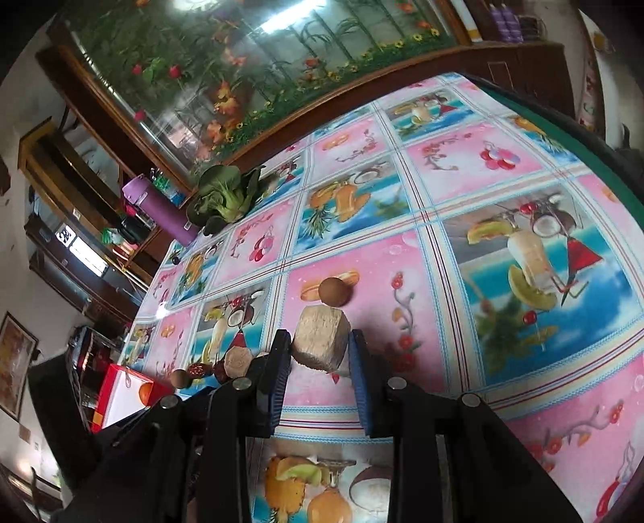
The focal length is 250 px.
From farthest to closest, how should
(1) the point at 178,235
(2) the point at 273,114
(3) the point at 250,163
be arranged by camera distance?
(3) the point at 250,163 > (2) the point at 273,114 > (1) the point at 178,235

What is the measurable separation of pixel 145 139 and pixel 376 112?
4.806ft

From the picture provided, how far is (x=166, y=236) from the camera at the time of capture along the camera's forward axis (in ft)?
4.627

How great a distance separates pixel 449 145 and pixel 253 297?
276 millimetres

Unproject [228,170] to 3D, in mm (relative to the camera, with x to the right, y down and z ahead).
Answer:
(-161, -179, 393)

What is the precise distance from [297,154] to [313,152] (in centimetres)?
4.8

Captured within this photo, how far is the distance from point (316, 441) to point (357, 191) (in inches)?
9.57

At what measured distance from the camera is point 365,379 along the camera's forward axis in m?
0.082

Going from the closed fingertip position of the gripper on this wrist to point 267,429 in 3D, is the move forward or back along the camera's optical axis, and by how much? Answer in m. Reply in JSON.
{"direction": "back", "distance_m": 0.066}

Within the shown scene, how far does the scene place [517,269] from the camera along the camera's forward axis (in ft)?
0.390

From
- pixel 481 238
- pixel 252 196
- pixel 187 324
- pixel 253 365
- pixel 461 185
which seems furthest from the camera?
pixel 252 196

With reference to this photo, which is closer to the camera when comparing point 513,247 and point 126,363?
point 513,247

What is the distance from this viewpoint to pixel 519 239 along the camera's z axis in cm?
12.7

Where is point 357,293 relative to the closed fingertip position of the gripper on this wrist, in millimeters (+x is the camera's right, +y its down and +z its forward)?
(27, -21, 53)

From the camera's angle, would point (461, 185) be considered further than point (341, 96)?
No

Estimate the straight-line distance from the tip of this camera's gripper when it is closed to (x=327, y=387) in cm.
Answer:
4.3

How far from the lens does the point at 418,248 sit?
0.175 meters

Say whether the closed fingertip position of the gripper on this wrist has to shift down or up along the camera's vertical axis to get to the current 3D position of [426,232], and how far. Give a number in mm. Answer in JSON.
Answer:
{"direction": "up", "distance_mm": 67}

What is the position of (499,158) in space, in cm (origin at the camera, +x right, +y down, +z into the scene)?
(17.5, -11.0, 17.5)

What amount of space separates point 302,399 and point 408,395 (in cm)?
10.1

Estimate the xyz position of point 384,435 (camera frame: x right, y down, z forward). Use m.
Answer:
(0.021, 0.052, 0.064)

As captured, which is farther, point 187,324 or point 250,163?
point 250,163

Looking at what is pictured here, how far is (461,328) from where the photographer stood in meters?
0.123

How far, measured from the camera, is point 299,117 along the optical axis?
1008mm

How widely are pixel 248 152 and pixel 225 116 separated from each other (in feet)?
0.841

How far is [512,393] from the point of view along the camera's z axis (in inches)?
3.33

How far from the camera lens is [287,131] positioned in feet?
3.500
